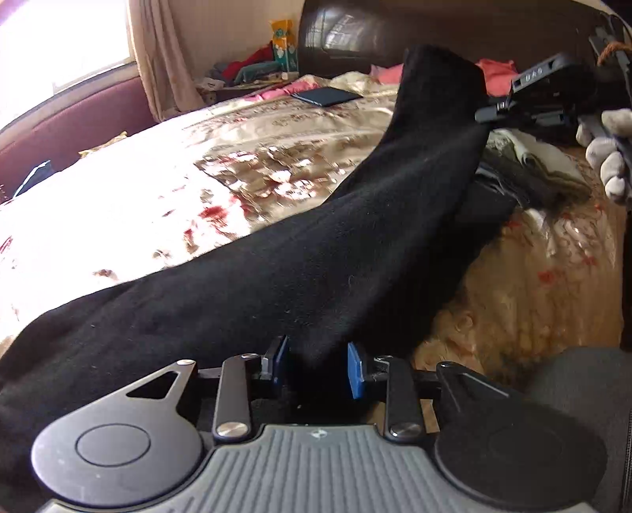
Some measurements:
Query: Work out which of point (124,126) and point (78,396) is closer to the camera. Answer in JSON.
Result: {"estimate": "point (78,396)"}
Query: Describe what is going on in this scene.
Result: A gripper is in front of a bed with a shiny, patterned cover, and a long piece of black clothing is stretched across it. A second gripper, with a gloved hand beside it, is at the upper right near the other end of the cloth. A bright window and a curtain are in the background.
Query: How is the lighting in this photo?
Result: Bright light from the window washes out the left side, while the black cloth and the gripper look dark.
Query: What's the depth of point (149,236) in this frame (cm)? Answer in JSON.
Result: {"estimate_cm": 33.1}
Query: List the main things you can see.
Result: Bed, black clothing, two grippers, gloved hand, headboard, curtain, window, folded clothes, dark flat object
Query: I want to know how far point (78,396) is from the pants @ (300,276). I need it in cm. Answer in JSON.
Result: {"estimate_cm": 18.4}
